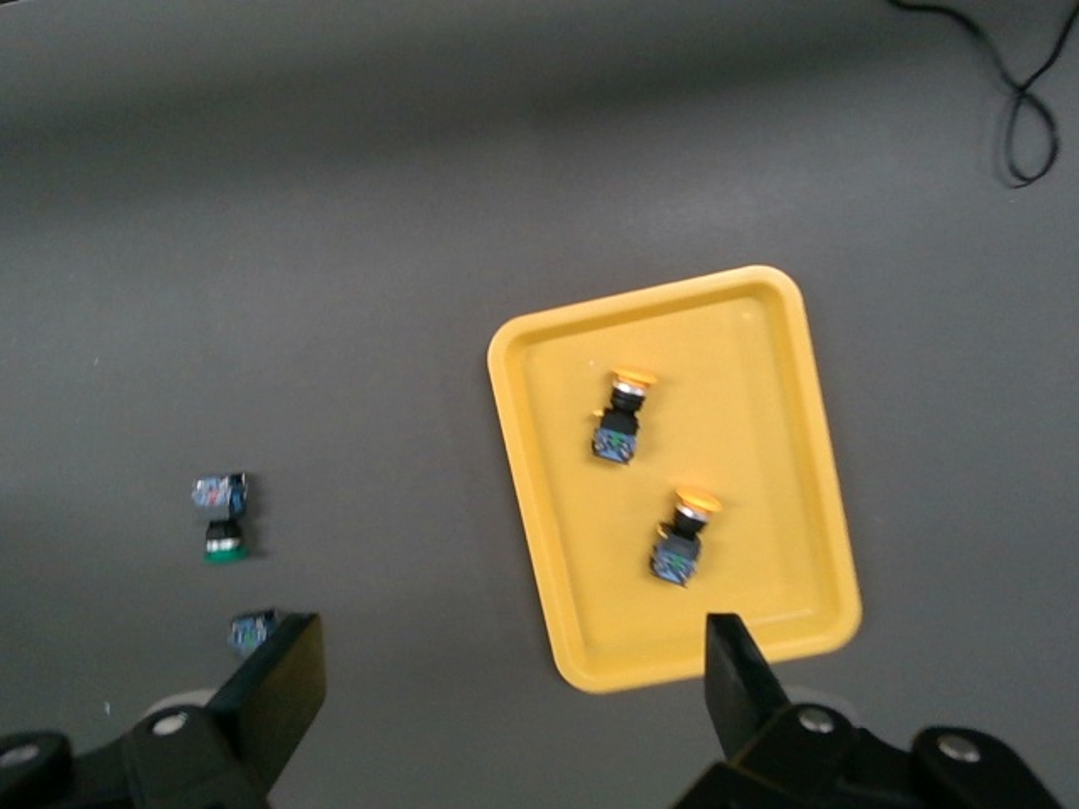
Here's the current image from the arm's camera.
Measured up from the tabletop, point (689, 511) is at 1.4 inches.
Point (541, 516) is 1.0 inches above the tabletop.
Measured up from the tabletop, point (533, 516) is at 1.2 inches.
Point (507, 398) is 1.3 inches above the tabletop.
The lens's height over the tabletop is 22.9 inches.
